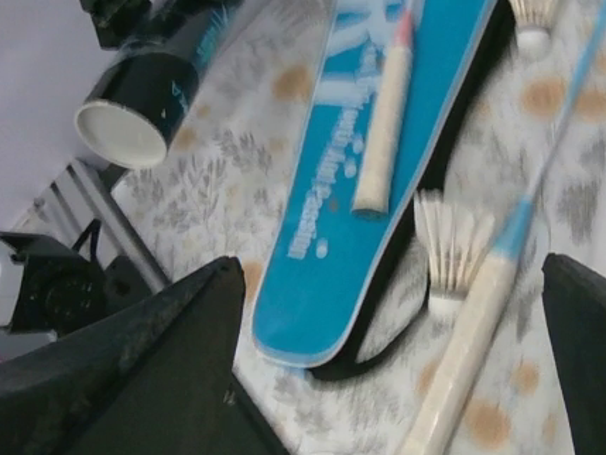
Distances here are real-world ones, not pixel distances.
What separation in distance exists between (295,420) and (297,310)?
83 millimetres

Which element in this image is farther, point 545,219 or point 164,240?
point 164,240

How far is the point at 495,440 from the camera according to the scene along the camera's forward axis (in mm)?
387

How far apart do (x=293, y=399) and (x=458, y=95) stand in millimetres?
280

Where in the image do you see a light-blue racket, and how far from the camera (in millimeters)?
(468, 342), 400 millimeters

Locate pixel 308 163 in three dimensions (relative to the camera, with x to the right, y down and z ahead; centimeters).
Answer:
(0.7, -5.9, 56.4)

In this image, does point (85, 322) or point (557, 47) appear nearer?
point (557, 47)

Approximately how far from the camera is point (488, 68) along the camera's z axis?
19.69 inches

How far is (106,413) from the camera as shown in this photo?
0.087 meters

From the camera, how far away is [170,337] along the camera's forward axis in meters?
0.108

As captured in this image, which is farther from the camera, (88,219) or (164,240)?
(88,219)

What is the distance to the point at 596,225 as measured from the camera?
0.354 meters

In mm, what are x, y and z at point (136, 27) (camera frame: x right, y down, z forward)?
(-126, -154, 483)

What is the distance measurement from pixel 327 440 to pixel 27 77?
1.793ft

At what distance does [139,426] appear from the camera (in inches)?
3.84

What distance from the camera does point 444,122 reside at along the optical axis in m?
0.496

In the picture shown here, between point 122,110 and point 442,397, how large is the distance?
0.952 feet

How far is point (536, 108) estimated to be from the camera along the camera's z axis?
1.528 ft
